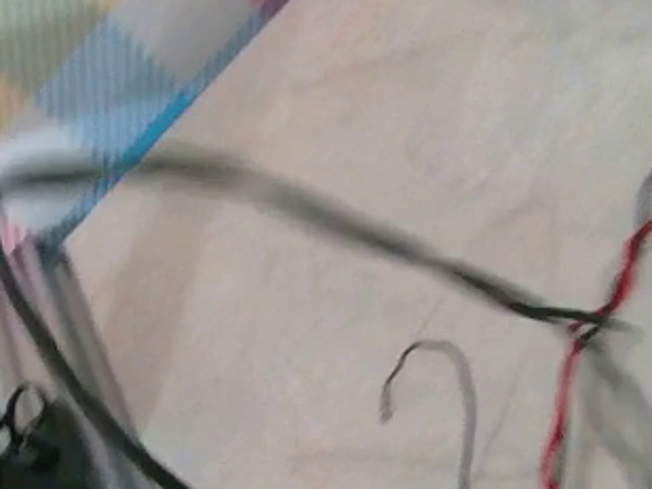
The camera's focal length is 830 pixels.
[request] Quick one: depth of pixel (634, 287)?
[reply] 32.5 cm.
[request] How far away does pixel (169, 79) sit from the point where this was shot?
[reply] 67.2 cm.
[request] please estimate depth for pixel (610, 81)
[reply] 39.3 cm.
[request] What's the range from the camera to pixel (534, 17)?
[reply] 44.9 cm.
